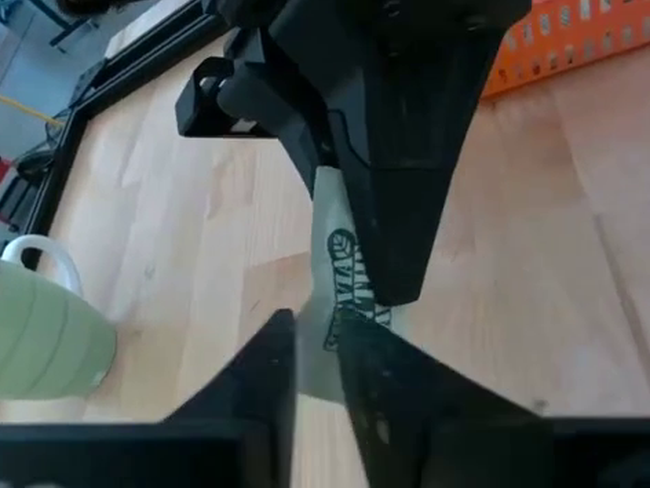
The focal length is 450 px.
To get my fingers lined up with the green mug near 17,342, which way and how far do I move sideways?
Roughly 0.163 meters to the left for the green mug near 17,342.

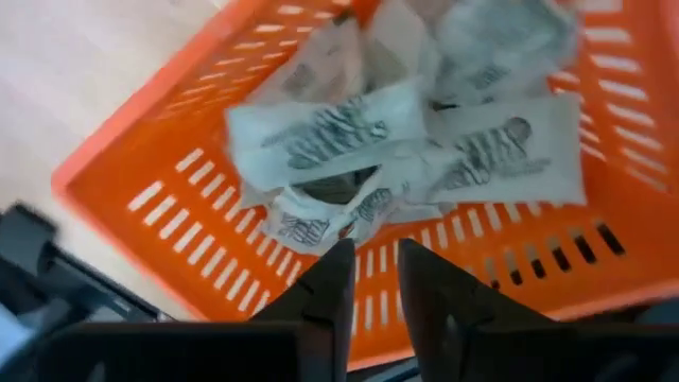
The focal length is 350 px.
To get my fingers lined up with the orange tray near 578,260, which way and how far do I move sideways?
Roughly 0.059 meters to the right for the orange tray near 578,260.

